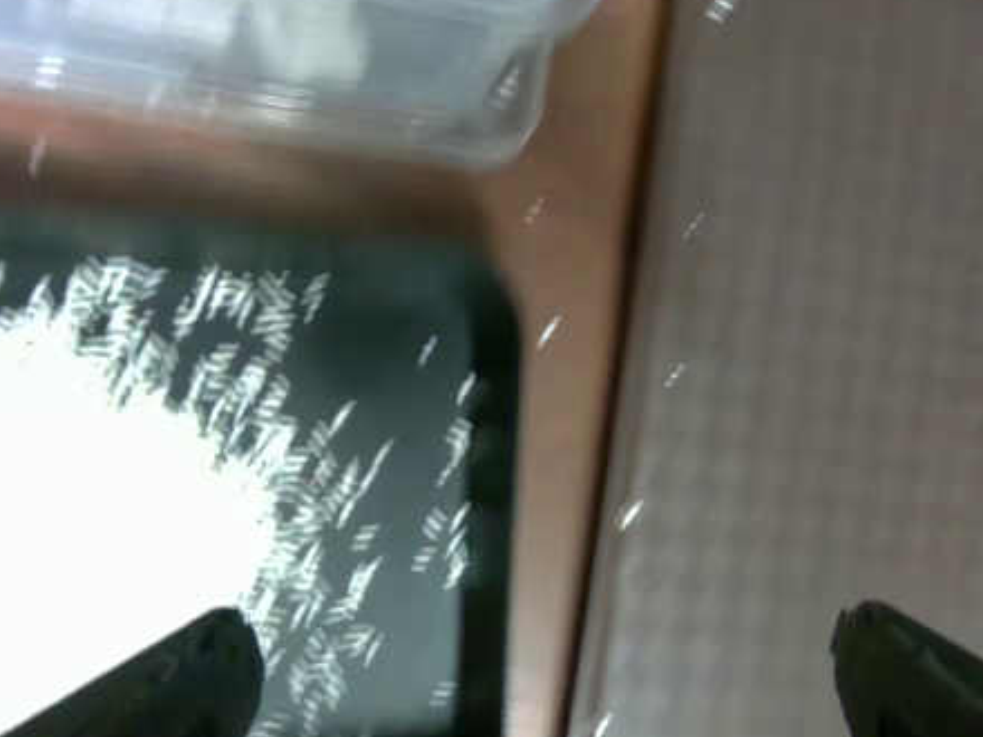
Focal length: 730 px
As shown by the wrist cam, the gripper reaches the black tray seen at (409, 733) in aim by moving down.
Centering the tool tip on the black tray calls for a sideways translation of four centimetres to the left.
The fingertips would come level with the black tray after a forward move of ten centimetres.
